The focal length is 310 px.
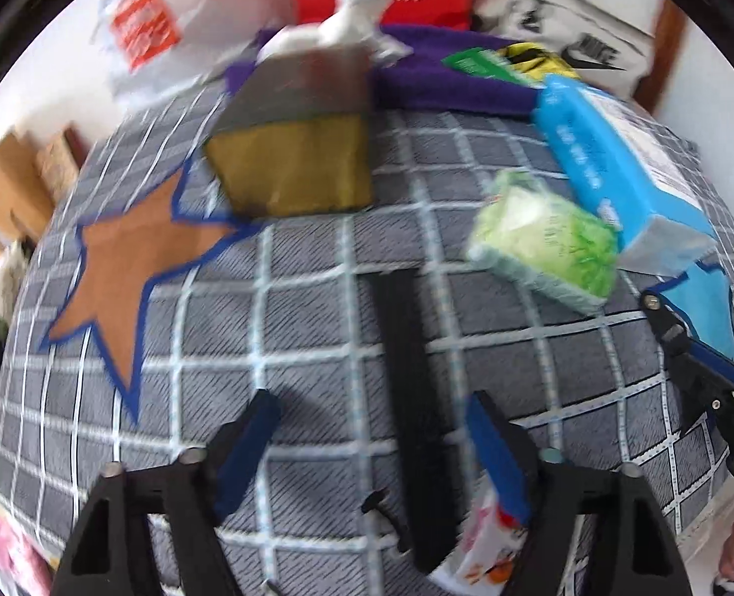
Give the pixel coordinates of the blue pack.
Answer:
(620, 167)

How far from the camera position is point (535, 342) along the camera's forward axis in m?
0.123

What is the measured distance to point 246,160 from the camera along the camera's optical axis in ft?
0.405

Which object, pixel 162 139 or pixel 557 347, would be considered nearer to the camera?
pixel 557 347

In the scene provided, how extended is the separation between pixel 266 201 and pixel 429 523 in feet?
0.548

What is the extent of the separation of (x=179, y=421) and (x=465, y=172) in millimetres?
209

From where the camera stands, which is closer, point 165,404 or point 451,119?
point 165,404

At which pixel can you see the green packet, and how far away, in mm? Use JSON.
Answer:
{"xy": [546, 237], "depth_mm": 124}

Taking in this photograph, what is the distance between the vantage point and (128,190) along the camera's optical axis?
0.191m

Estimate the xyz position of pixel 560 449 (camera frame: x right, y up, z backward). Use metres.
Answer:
(0.084, -0.064, -0.101)

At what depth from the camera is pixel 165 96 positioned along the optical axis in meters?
0.269

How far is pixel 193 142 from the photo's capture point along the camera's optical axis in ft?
0.692

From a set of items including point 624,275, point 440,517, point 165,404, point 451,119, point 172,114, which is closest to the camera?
point 440,517

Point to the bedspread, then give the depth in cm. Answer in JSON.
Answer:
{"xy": [227, 347], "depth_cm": 12.6}

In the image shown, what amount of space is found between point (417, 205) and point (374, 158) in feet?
0.161

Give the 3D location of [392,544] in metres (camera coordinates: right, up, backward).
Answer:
(0.009, -0.093, -0.088)

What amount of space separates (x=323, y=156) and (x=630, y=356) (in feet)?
0.602

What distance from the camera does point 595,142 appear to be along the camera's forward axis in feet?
0.428

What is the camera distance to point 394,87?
0.191 m

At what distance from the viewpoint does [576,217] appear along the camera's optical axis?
12.6cm
